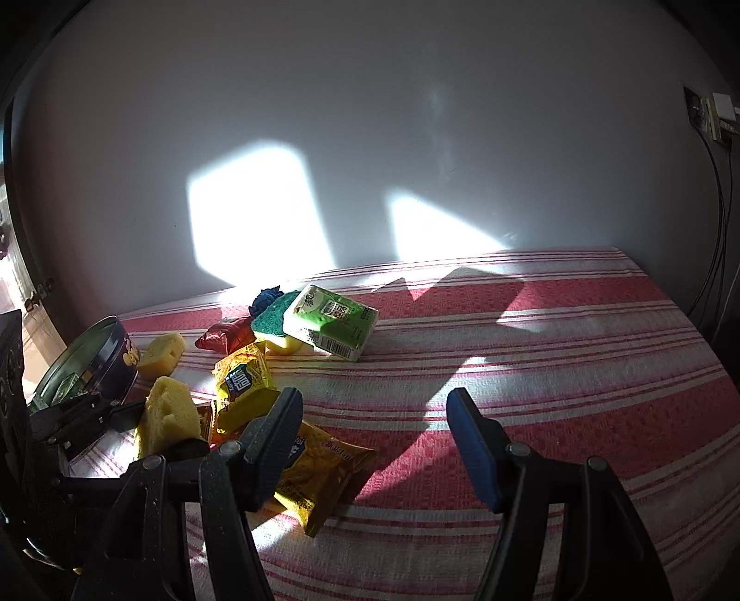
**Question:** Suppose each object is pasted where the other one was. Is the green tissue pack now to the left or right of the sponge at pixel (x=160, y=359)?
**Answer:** Left.

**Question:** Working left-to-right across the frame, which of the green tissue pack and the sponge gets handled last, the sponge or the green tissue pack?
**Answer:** The green tissue pack.

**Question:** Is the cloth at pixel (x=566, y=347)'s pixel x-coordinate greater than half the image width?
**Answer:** Yes.

